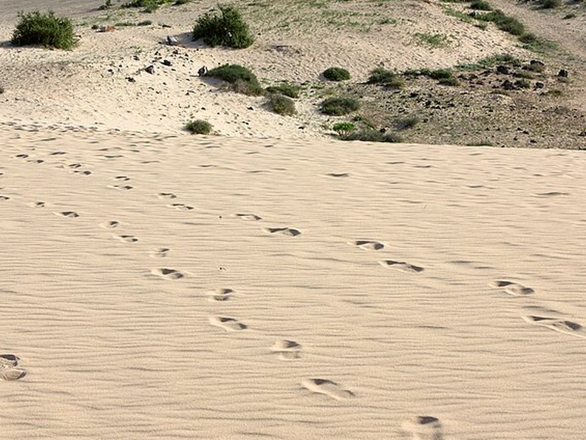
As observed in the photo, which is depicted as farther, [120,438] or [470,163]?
[470,163]

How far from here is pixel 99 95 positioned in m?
21.1

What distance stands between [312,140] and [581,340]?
9500 millimetres

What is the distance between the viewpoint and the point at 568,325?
19.6 feet

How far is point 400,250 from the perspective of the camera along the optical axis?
309 inches

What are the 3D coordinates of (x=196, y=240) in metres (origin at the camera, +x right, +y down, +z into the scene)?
(-0.84, 0.18, 8.20)

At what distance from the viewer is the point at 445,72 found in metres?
27.1

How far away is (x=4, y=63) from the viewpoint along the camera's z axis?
23651 mm

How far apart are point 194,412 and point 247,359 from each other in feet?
2.35

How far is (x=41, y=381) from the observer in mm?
5096

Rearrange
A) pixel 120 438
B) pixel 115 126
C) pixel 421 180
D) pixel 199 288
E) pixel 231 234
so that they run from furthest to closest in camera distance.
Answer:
pixel 115 126, pixel 421 180, pixel 231 234, pixel 199 288, pixel 120 438

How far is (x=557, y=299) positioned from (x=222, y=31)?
23.1 metres

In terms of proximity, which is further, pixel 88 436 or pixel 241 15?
pixel 241 15

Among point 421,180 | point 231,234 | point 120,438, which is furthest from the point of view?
point 421,180

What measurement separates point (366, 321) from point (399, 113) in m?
17.3

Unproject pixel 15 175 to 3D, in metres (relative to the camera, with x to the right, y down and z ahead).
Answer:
(-3.32, -0.53, 11.33)

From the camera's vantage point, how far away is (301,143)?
47.0 feet

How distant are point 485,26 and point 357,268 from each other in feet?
91.5

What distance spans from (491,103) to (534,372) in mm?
19374

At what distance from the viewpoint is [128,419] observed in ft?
15.3

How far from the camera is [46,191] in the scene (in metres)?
10.4

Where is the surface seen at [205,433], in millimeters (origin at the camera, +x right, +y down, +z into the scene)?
(-417, 1021, 4520)

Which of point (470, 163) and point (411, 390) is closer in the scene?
point (411, 390)
